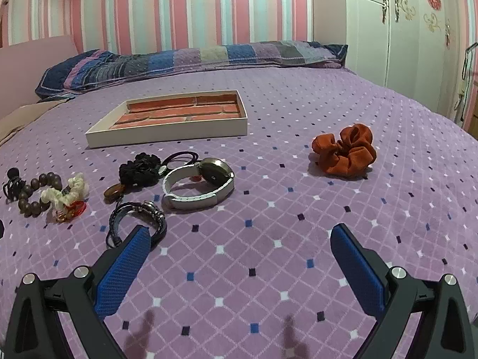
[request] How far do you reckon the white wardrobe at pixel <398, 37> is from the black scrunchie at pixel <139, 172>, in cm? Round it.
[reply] about 189 cm
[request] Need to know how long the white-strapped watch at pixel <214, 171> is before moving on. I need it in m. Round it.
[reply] about 0.08 m
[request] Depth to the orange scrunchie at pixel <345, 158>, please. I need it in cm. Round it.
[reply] about 26 cm
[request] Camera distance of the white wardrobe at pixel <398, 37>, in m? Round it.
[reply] about 1.12 m
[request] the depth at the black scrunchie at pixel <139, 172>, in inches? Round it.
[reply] about 10 in
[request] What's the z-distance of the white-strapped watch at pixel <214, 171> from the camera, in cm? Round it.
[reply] about 24 cm
